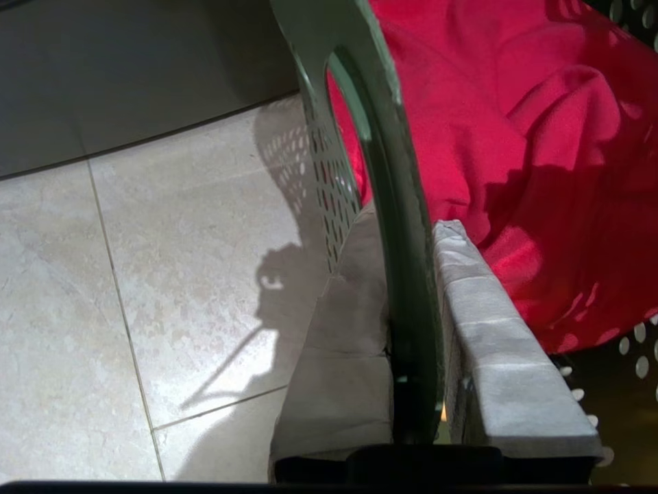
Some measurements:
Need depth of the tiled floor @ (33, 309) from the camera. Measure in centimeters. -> That's 66.2 cm.
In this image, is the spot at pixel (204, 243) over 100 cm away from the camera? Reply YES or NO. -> NO
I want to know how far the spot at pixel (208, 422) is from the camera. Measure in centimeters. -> Roughly 63.7 cm from the viewpoint.
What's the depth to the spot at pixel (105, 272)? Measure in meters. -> Roughly 0.678 m from the viewpoint.
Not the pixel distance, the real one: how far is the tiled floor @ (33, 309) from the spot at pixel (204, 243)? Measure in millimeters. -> That's roughly 249 mm.
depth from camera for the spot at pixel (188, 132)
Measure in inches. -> 28.6 in or so.
